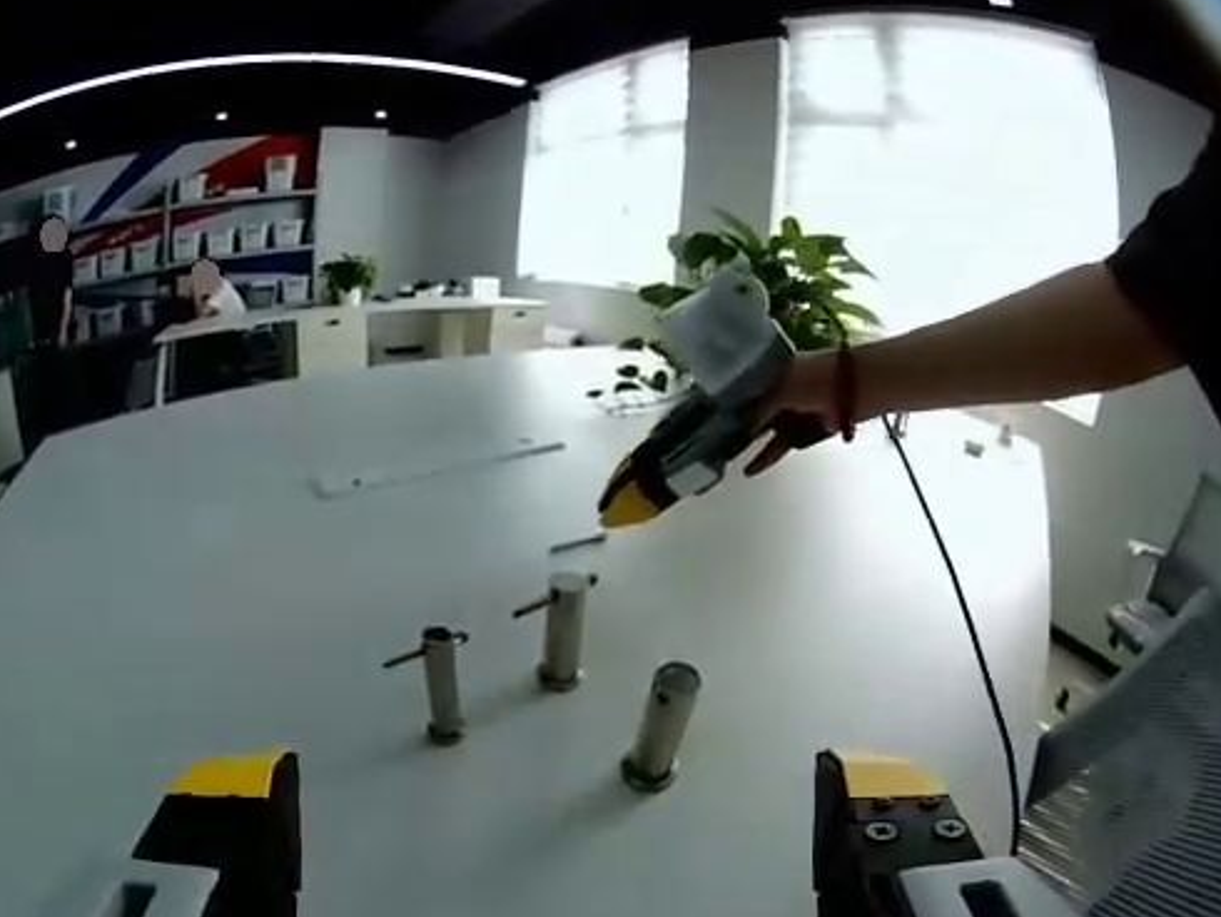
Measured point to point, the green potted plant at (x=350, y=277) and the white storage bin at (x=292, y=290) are 2034 millimetres apart.
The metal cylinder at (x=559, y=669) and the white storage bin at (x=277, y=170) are 5754 millimetres apart.
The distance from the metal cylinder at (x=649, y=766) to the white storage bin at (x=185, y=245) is 5590 millimetres.
